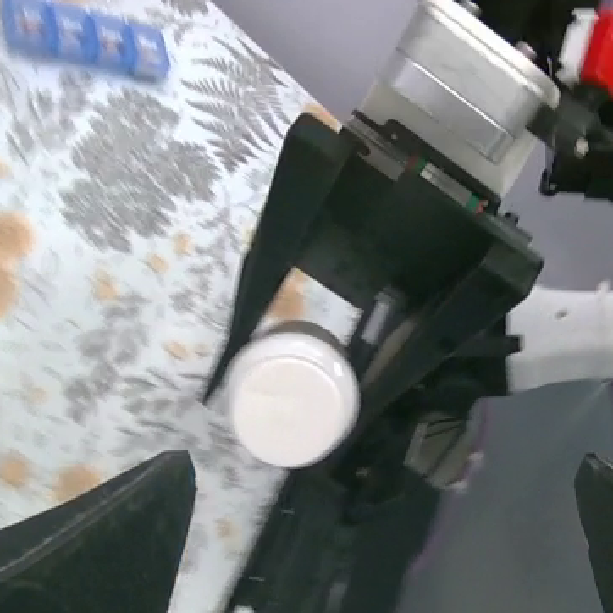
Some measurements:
### If the end effector travels 4 inches straight along where it's pointed, does it stop short of the white round cap located at column 290, row 383? Format: JSON
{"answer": false}

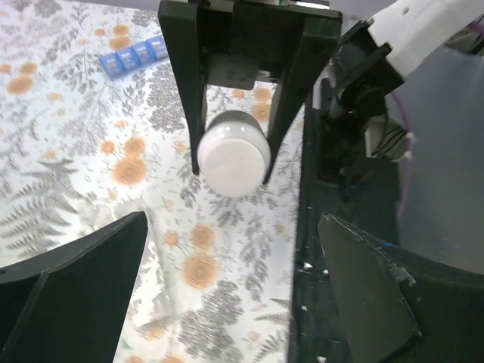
### If the end effector travels 1 inch straight along where it's pointed, does it stop short of the pill bottle located at column 234, row 151? Format: JSON
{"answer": true}

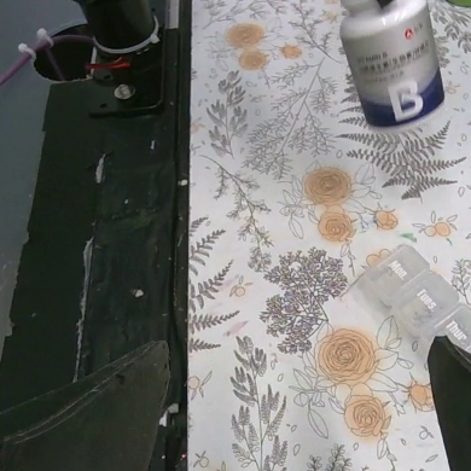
### If the end effector travels 5 inches straight along where it's pointed, does it stop short of the bottle located at column 388, row 35? Format: JSON
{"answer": true}

